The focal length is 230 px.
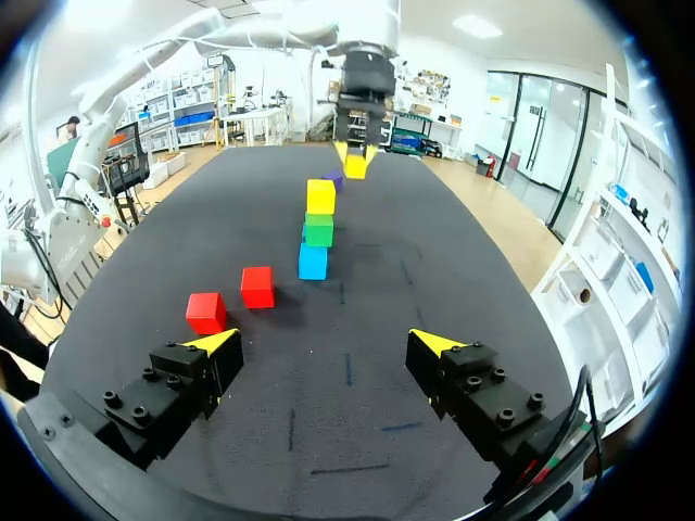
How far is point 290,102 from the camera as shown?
318.5cm

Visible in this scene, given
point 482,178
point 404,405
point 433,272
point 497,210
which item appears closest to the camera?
point 404,405

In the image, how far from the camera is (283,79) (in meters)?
3.064

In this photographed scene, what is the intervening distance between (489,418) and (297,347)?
0.587 ft

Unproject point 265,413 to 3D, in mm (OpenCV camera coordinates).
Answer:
(-53, 126, 143)

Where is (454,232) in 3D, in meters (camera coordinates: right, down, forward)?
(0.214, -0.036, 0.365)

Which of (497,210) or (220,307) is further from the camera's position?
(497,210)

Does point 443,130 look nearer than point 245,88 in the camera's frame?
No

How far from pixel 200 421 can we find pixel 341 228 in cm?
30.5

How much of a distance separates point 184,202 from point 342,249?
33.8 centimetres

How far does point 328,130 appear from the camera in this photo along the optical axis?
366.0cm

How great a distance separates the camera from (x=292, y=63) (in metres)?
2.886

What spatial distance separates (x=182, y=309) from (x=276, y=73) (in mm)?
4279

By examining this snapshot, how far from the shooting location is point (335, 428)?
13.9 centimetres

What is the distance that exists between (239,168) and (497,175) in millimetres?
4560

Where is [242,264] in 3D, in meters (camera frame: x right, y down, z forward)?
(-0.112, 0.014, 0.270)

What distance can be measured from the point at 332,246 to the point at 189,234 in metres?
0.224

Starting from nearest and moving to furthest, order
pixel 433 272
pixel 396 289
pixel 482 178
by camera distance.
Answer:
pixel 396 289
pixel 433 272
pixel 482 178

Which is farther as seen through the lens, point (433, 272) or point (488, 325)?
point (433, 272)

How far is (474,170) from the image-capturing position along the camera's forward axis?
352.7 centimetres

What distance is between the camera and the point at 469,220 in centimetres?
40.8

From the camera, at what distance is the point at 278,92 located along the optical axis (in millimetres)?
2790

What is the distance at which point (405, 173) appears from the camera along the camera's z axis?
576 millimetres
